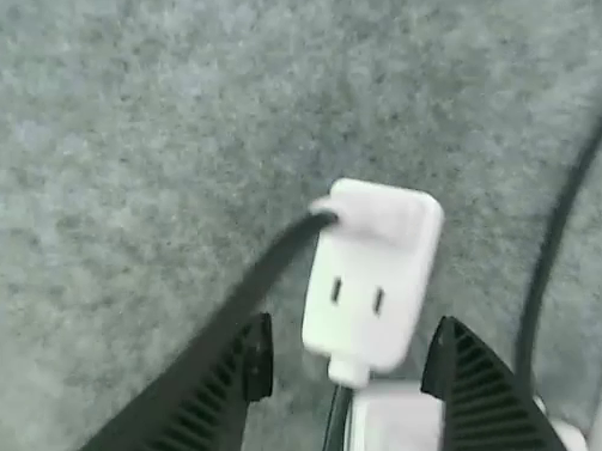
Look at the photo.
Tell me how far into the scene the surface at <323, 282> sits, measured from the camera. 13.9 centimetres
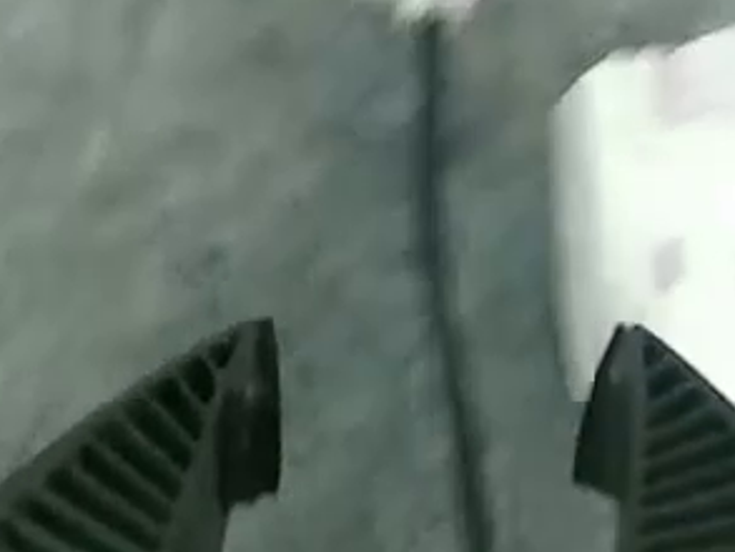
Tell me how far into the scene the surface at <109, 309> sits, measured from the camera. 15.8 centimetres
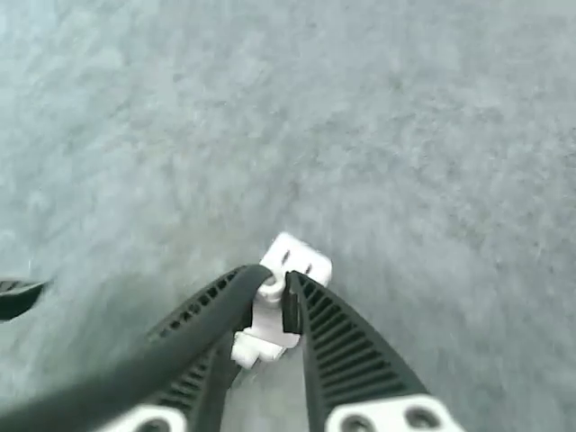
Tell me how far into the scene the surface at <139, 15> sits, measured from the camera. 28.8 centimetres
